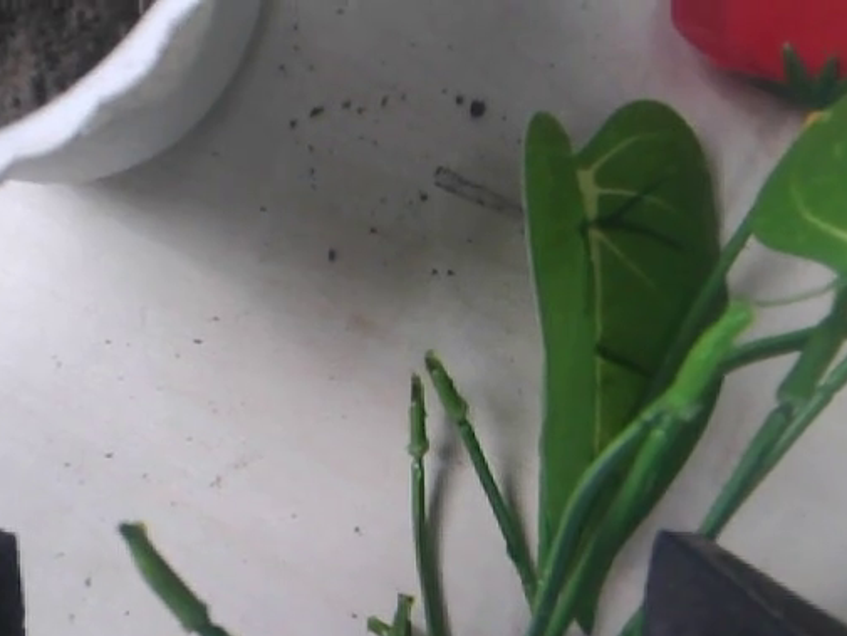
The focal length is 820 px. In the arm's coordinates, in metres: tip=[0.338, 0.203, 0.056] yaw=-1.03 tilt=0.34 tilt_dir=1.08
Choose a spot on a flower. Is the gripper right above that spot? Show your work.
Flower: at (804, 49)
Where the gripper would land: (391, 482)
Error right in the picture ≈ 0.084 m
Error up in the picture ≈ 0.098 m
Picture right, in the arm's axes = (cos(yaw), sin(yaw)) = (cos(-1.03), sin(-1.03)) = (0.515, -0.857)
Picture up, in the arm's axes = (-sin(yaw), cos(yaw)) = (0.857, 0.515)
Move = error right × picture right + error up × picture up = 0.084 × (0.515, -0.857) + 0.098 × (0.857, 0.515) = (0.127, -0.022) m
New position = tip + move = (0.338, 0.203) + (0.127, -0.022) = (0.465, 0.181) m
Length of the move = √(0.127² + (-0.022)²) = 0.129 m
Lined up (within 0.02 m)? 0.129 ≥ 0.02, so no
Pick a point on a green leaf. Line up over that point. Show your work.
Green leaf: at (621, 210)
Where the gripper would land: (391, 482)
Error right in the picture ≈ 0.046 m
Error up in the picture ≈ 0.062 m
Picture right, in the arm's axes = (cos(yaw), sin(yaw)) = (cos(-1.03), sin(-1.03)) = (0.515, -0.857)
Picture up, in the arm's axes = (-sin(yaw), cos(yaw)) = (0.857, 0.515)
Move = error right × picture right + error up × picture up = 0.046 × (0.515, -0.857) + 0.062 × (0.857, 0.515) = (0.077, -0.007) m
New position = tip + move = (0.338, 0.203) + (0.077, -0.007) = (0.415, 0.196) m
Length of the move = √(0.077² + (-0.007)²) = 0.077 m
Already lined up (within 0.02 m)? 0.077 ≥ 0.02, so no
